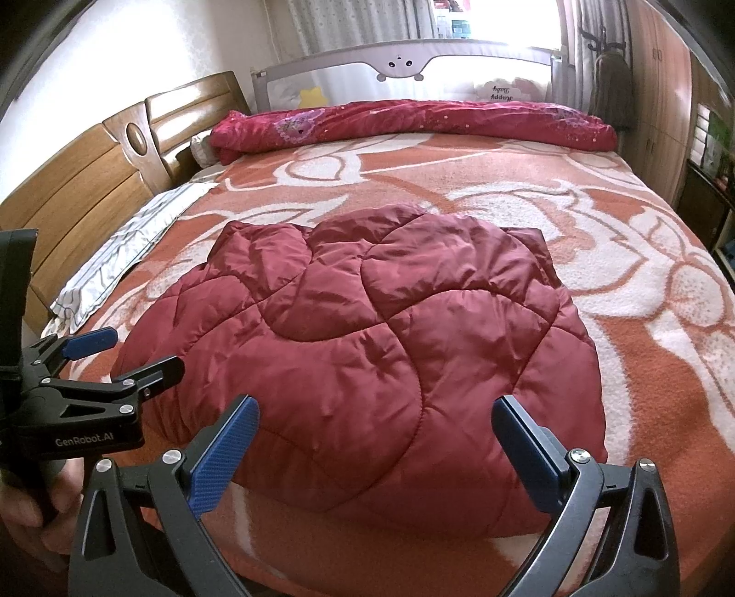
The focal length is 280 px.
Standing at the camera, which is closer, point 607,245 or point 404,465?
point 404,465

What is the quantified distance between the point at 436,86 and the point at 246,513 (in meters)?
1.820

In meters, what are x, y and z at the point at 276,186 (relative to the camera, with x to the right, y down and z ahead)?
(-0.276, -0.368, 0.711)

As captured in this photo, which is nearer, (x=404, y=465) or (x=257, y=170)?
(x=404, y=465)

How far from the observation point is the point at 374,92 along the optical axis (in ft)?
4.146

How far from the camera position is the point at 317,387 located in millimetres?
176

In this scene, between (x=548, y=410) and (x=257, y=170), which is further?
(x=257, y=170)

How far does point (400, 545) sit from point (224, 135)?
1.489 m

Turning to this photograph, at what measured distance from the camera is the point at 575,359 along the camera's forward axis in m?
0.172

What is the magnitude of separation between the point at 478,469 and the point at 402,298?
0.135m

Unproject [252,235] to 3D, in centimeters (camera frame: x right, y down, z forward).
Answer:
(-16.7, -11.0, 35.5)

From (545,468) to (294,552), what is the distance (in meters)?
0.235

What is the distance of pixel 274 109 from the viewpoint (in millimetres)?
1422

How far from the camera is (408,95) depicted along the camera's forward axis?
48.90 inches

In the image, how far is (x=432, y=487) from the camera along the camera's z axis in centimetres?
13.7

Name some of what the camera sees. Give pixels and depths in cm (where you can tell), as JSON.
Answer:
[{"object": "red floral duvet", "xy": [414, 122], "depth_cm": 86.4}, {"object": "grey bed rail", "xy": [404, 58]}, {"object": "grey-white pillow strip", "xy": [124, 253]}, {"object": "wooden headboard", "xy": [83, 184]}]

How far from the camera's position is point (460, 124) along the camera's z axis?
2.692ft

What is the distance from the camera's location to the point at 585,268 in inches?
13.40
